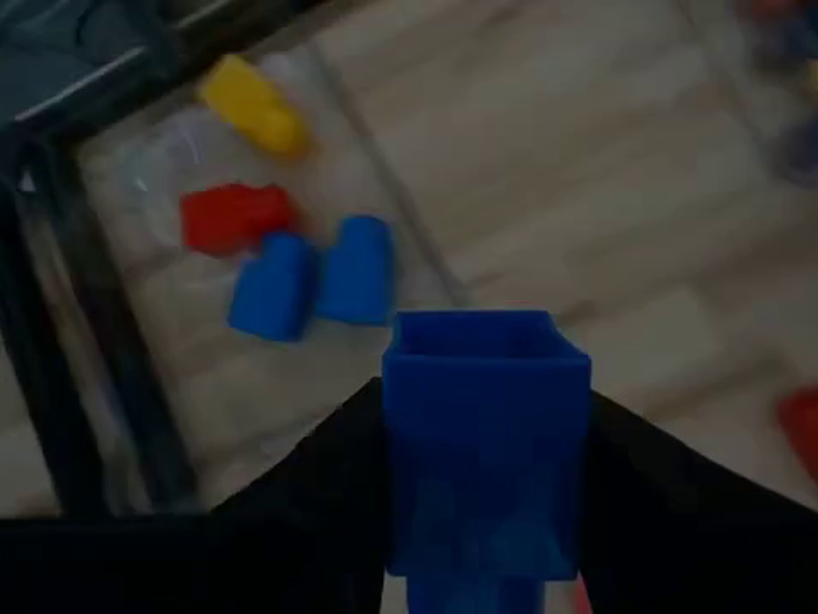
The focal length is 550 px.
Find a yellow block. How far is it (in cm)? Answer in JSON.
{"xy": [256, 104], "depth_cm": 30.7}
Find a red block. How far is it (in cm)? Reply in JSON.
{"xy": [234, 217], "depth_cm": 30.4}
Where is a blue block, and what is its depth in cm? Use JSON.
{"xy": [486, 425], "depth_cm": 8.3}
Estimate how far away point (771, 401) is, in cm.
28.4
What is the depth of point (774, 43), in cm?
29.0
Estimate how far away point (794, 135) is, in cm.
28.2
